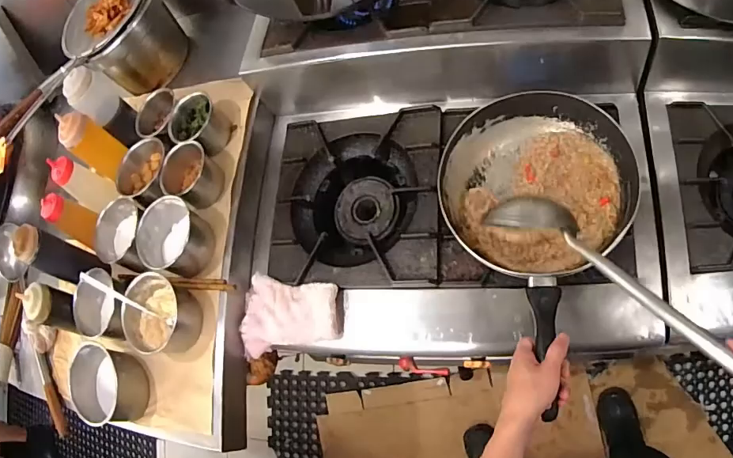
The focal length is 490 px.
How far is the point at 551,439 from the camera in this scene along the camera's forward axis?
112.0 cm

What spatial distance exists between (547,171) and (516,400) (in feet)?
1.182

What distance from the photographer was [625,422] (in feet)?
3.658

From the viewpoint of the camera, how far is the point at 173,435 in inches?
29.03

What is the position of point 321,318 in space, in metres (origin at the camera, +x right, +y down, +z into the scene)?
(-0.074, 0.138, 0.757)

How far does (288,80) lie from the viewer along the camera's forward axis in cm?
92.8

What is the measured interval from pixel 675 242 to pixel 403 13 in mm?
576

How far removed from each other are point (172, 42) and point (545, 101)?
2.649ft

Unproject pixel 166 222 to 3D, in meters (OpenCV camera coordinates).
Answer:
(-0.348, -0.007, 0.791)

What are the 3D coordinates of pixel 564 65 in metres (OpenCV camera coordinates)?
(0.351, -0.299, 0.802)

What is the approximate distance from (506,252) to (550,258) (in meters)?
0.062

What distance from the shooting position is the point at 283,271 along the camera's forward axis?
81.3 centimetres

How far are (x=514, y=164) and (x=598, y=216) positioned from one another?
6.22 inches

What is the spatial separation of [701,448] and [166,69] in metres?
1.663

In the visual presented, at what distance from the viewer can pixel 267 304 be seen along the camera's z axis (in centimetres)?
79.7

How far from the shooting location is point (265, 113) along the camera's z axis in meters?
0.911

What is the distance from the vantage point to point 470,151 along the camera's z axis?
0.738 metres

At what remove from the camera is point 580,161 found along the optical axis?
0.680m
